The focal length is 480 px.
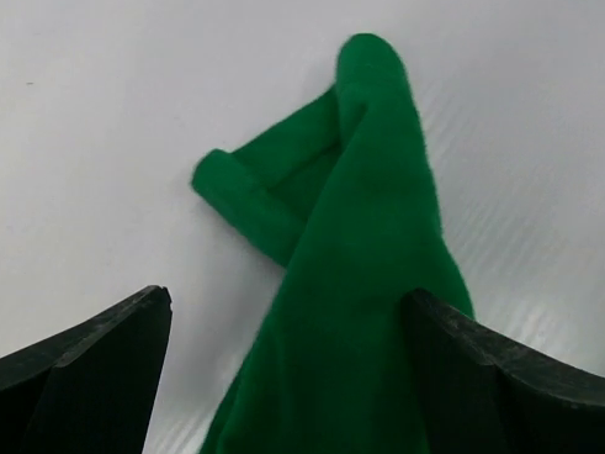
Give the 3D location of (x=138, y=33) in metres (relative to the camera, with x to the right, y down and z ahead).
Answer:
(-0.066, -0.077, 0.194)

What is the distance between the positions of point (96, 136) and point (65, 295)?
6.3 centimetres

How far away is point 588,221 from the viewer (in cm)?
18.0

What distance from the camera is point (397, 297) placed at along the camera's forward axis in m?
0.146

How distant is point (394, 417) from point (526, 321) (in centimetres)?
6.9

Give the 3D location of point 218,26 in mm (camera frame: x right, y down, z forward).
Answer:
(-33, -80, 194)

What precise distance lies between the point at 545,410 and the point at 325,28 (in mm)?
167

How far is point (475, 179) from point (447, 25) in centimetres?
6.2

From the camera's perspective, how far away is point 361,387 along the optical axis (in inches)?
5.59

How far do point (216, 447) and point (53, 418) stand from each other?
96 mm

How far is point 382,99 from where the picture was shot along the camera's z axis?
154 millimetres

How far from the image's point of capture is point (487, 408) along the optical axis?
8.1 centimetres

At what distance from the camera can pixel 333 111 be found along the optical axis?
0.184m

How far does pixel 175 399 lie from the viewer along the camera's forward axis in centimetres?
17.7

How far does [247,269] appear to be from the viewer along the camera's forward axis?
0.597ft

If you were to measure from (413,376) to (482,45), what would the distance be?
131mm

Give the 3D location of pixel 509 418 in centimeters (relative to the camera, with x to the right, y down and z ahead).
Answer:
(3.2, 2.9, 7.2)

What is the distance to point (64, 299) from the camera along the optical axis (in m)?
0.183
